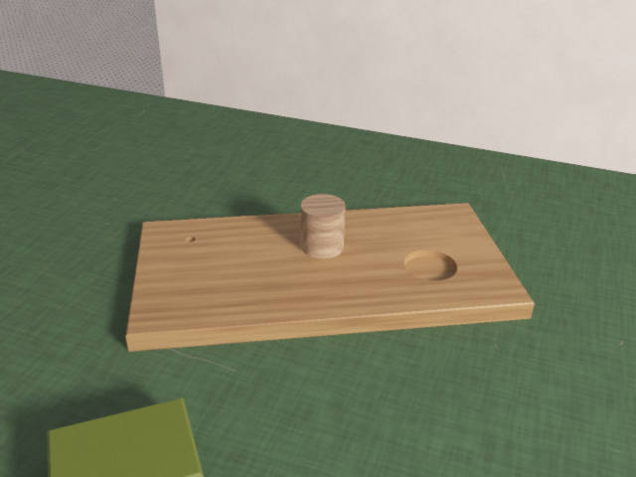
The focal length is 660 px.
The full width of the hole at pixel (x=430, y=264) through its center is 0.9 inches.
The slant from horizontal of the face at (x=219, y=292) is 0 deg.
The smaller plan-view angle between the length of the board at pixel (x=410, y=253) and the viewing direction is 81 deg.
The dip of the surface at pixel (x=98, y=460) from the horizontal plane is 0 deg.
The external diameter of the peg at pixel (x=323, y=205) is 0.8 inches.
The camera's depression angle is 33 deg.
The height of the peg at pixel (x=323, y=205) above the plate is 0.9 inches.
